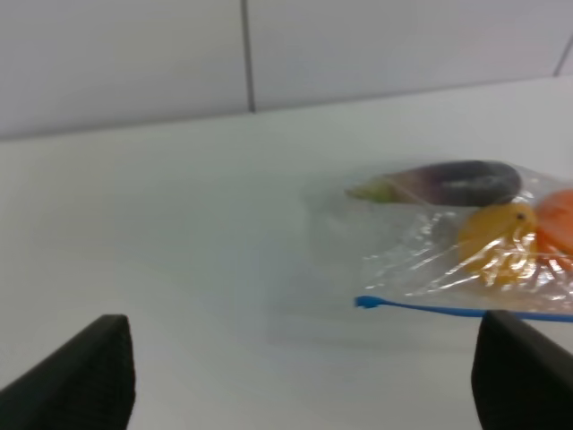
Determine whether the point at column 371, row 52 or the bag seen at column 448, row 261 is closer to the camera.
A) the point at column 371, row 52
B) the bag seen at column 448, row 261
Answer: B)
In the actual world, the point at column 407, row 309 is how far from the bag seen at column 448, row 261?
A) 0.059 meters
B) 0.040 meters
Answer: A)
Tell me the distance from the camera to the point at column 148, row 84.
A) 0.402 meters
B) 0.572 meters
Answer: B)
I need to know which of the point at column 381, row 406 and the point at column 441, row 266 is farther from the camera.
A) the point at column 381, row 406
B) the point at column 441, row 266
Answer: B)
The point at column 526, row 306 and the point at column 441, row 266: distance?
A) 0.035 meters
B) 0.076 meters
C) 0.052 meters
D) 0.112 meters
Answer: B)
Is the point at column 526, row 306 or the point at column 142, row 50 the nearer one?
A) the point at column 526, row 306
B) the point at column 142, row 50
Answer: A)
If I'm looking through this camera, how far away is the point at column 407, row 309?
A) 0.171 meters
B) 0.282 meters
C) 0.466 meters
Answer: C)
